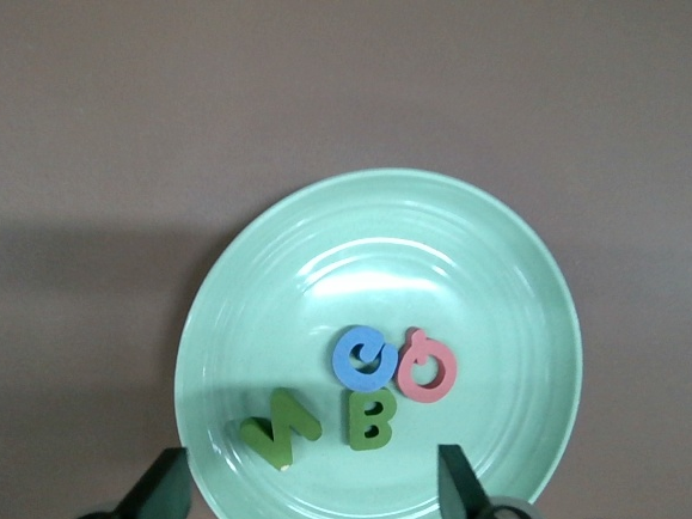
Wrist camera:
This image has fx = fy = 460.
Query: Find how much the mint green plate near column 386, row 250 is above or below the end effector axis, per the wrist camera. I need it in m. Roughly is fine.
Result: 0.07 m up
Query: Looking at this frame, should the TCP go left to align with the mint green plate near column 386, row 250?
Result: No
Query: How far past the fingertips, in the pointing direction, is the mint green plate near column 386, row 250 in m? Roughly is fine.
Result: 0.07 m
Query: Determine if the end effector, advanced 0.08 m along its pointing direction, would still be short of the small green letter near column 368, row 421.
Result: No
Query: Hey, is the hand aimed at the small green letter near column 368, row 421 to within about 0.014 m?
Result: No
